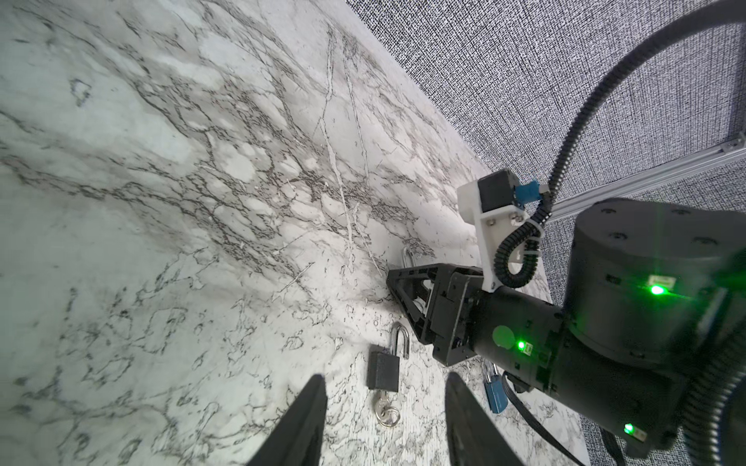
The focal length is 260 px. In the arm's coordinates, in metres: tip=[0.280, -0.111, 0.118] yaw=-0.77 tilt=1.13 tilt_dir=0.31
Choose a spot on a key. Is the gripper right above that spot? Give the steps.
Key: at (386, 410)
Where the gripper would land: (255, 385)
Gap right in the picture ≈ 0.114 m
Gap up in the picture ≈ -0.020 m
Picture right, in the arm's axes = (cos(yaw), sin(yaw)) = (cos(-0.77), sin(-0.77)) = (0.718, -0.696)
Picture up, in the arm's axes = (-sin(yaw), cos(yaw)) = (0.696, 0.718)
Move = gap right × picture right + gap up × picture up = 0.114 × (0.718, -0.696) + (-0.020) × (0.696, 0.718) = (0.068, -0.094) m
Target = tip + move = (0.280, -0.111) + (0.068, -0.094) = (0.348, -0.205) m
Length of the move = √(0.068² + (-0.094)²) = 0.116 m
Lined up (within 0.02 m)? 0.116 ≥ 0.02, so no
